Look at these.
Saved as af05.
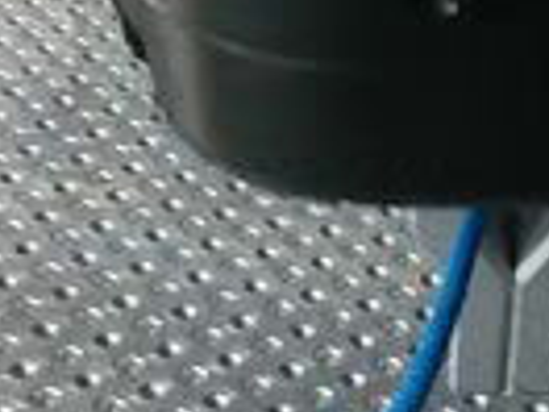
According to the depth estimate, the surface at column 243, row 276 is 444 mm from the camera.
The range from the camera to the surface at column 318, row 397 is 398 mm.
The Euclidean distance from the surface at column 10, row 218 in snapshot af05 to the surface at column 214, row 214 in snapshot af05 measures 72 mm.
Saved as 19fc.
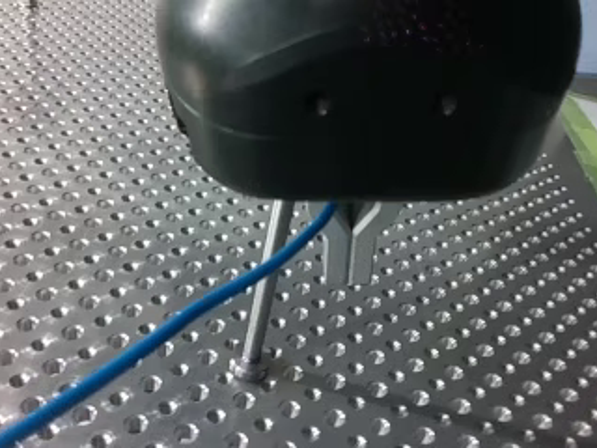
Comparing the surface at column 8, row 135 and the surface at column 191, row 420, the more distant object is the surface at column 8, row 135.
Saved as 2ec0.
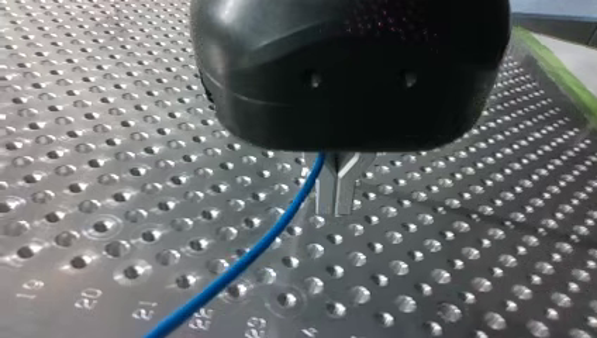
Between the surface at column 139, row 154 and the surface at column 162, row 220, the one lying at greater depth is the surface at column 139, row 154.
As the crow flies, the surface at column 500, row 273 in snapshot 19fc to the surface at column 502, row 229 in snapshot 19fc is 57 mm.
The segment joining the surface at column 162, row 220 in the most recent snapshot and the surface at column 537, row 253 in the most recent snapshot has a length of 191 mm.
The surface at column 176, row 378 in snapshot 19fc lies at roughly 244 mm from the camera.
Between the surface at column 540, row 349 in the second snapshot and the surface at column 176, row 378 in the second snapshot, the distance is 195 mm.
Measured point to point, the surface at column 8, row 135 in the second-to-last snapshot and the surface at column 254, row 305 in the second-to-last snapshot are 239 mm apart.
